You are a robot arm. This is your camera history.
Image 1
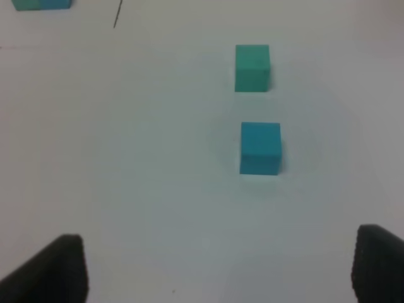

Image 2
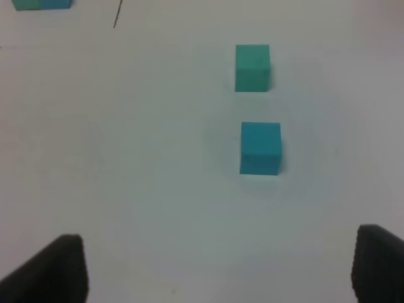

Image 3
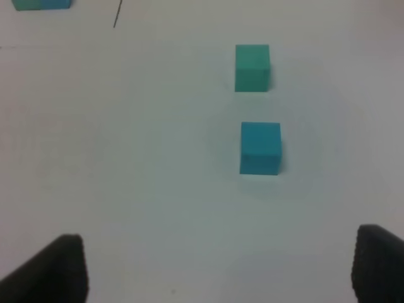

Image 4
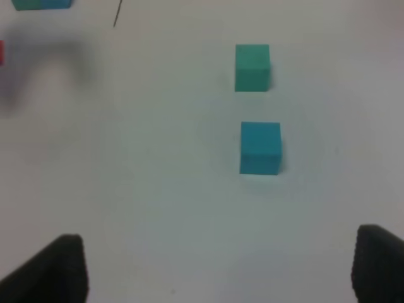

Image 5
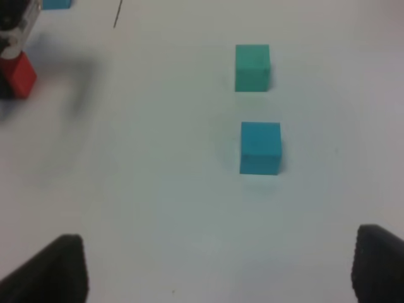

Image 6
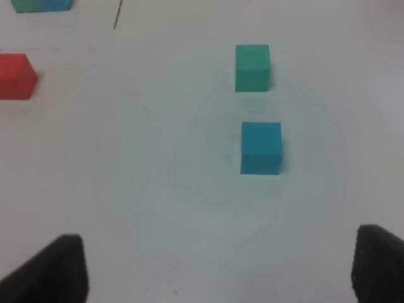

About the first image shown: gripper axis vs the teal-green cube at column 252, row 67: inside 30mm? No
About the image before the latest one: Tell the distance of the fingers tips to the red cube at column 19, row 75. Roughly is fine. 427mm
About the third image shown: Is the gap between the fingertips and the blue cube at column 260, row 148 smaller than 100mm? No
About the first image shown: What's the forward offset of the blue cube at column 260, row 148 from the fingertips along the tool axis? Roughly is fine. 249mm
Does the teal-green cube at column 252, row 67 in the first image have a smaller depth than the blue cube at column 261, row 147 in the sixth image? No
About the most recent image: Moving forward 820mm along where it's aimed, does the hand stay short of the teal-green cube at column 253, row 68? No
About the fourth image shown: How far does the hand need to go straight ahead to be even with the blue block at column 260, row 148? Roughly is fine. 248mm
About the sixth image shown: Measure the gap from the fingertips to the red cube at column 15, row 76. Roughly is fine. 420mm
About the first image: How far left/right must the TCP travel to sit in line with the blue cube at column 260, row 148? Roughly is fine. 61mm to the right
